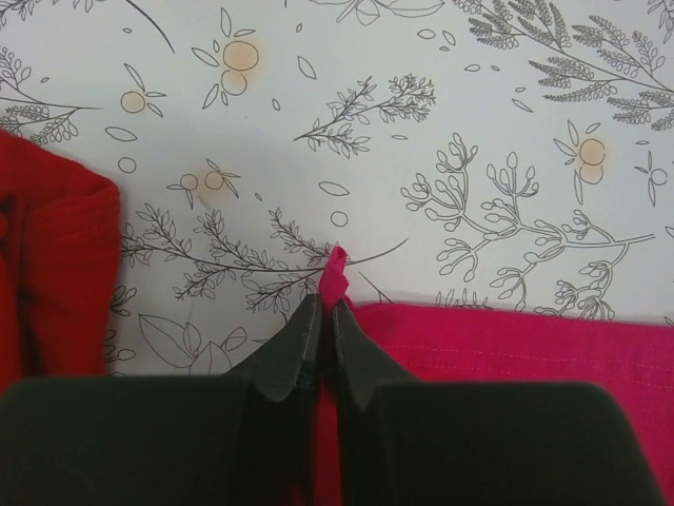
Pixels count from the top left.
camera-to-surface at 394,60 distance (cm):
15.3
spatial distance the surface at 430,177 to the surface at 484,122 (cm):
3.0
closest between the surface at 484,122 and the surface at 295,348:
surface at 295,348
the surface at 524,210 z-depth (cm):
15.8
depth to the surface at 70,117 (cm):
14.7
